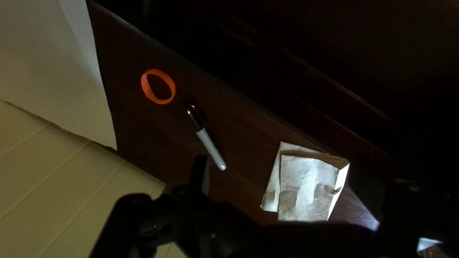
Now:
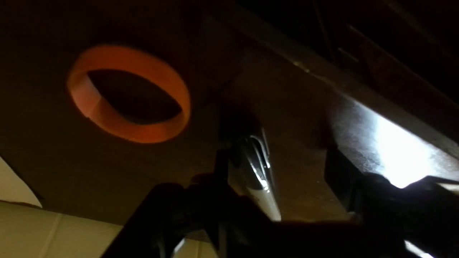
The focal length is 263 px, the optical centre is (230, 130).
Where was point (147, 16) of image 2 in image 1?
[163, 61]
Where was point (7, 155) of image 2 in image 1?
[113, 115]
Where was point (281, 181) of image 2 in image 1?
[217, 137]
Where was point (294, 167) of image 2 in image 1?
[219, 127]
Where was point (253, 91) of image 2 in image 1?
[193, 86]
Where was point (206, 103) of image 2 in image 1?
[180, 90]
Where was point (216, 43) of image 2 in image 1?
[180, 69]
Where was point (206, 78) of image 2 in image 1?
[179, 80]
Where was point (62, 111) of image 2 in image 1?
[137, 93]
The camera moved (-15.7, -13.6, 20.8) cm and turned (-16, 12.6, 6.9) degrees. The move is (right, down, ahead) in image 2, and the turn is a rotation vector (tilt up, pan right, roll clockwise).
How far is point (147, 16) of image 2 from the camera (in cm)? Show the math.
Same point in image 1: (163, 61)
Lens distortion: small
With the camera's turn undone = (163, 61) rotated by (16, -12.6, -6.9) degrees = (68, -23)
Parallax in x = 68 − 147 = -79 px
Pixels from centre = 68 − 230 = -162 px
Depth = (focal length × move right − pixels from centre × move ahead) ÷ parallax = (263 × (-15.7) − (-162) × 20.8) ÷ (-79) = (-4129.1 − (-3369.6)) ÷ (-79) = -759.5 ÷ (-79) = 9.6 cm
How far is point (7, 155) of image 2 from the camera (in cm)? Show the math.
Same point in image 1: (113, 115)
Lens distortion: small
With the camera's turn undone = (113, 115) rotated by (16, -12.6, -6.9) degrees = (19, 52)
Parallax in y = 52 − 155 = -103 px
Pixels from centre = 52 − 130 = -78 px
Depth = (focal length × move down − pixels from centre × move ahead) ÷ parallax = (263 × (-13.6) − (-78) × 20.8) ÷ (-103) = (-3576.8 − (-1622.4)) ÷ (-103) = -1954.4 ÷ (-103) = 19.0 cm
